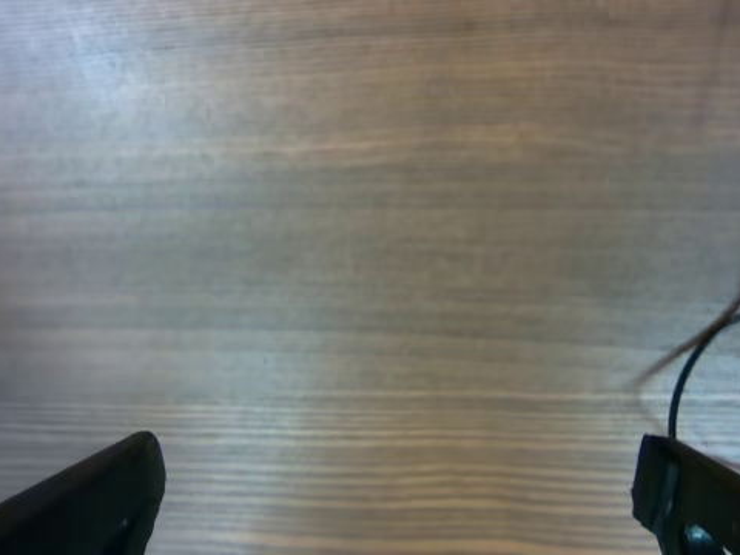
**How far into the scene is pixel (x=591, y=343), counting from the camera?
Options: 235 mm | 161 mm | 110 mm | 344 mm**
235 mm

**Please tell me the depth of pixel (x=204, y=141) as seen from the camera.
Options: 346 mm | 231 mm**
231 mm

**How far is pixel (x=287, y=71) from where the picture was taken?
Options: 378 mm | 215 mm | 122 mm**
215 mm

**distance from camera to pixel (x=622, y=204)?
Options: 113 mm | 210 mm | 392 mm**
210 mm

